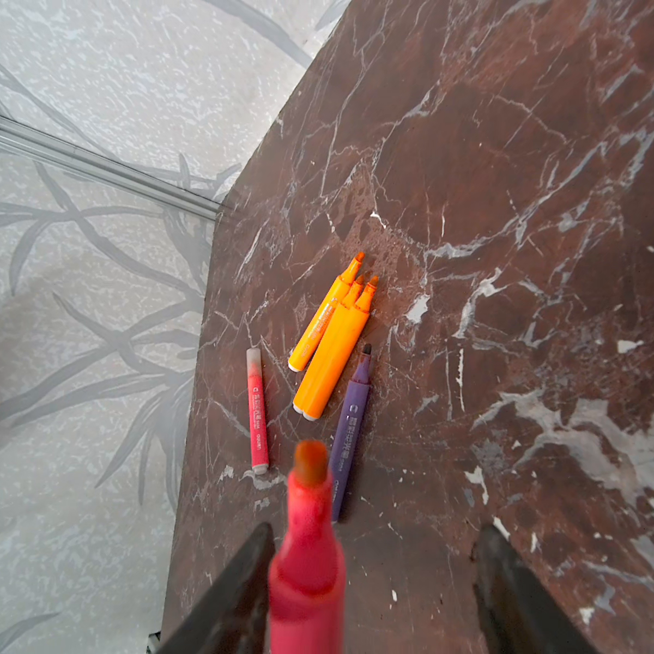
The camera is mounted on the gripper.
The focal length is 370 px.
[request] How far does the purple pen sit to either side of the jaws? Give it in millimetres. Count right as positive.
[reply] -12
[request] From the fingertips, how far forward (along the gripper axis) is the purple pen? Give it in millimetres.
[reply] 139
